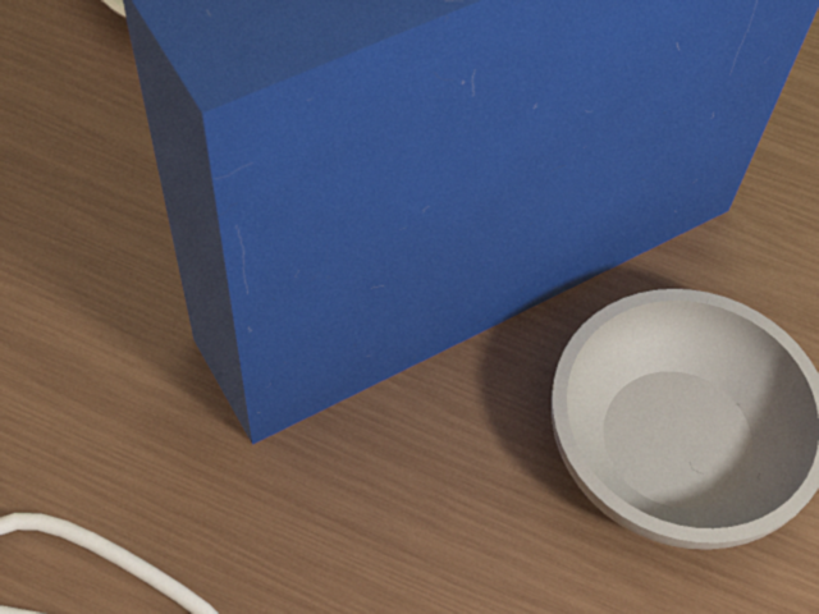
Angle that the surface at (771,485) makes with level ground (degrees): 39 degrees
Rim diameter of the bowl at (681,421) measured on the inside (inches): 3.4 inches
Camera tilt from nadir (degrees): 31 degrees
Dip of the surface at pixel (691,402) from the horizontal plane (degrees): 0 degrees
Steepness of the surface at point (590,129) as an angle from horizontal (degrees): 90 degrees
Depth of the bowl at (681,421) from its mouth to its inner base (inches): 0.9 inches
